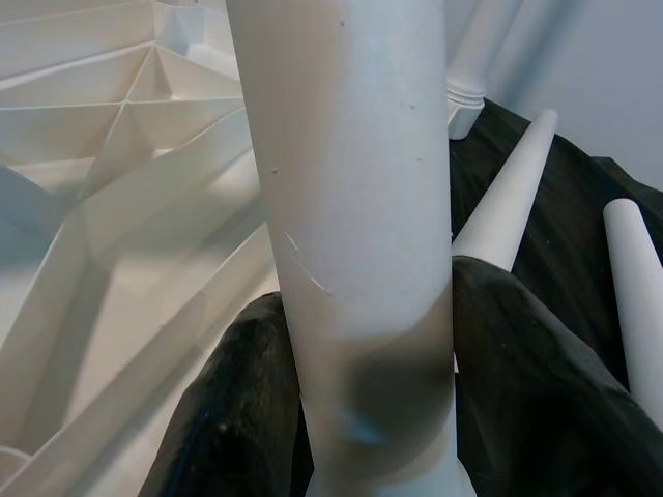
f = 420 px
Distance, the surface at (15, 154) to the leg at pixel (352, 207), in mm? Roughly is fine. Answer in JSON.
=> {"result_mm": 255}
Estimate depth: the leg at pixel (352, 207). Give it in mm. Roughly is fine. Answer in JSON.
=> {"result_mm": 67}
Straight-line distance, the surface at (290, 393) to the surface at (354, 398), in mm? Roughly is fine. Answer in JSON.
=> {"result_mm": 12}
